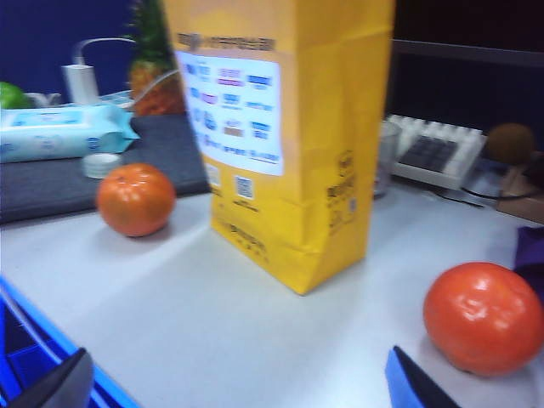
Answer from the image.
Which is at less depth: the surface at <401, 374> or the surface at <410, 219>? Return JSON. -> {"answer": "surface at <401, 374>"}
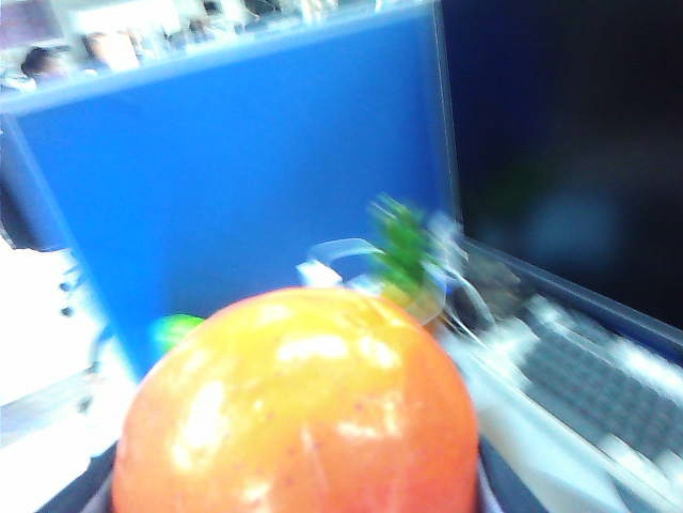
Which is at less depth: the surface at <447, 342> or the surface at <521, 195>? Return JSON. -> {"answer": "surface at <521, 195>"}
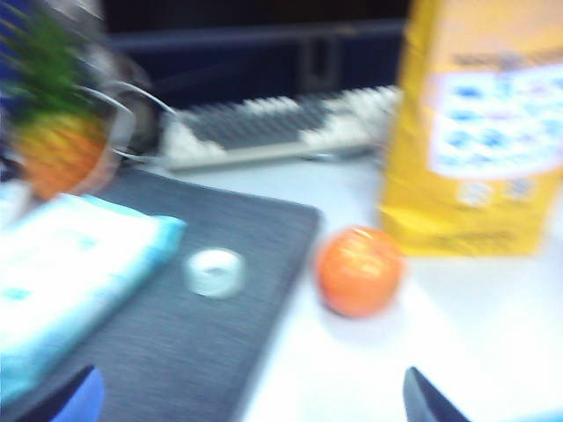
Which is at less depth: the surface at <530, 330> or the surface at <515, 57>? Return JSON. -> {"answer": "surface at <515, 57>"}
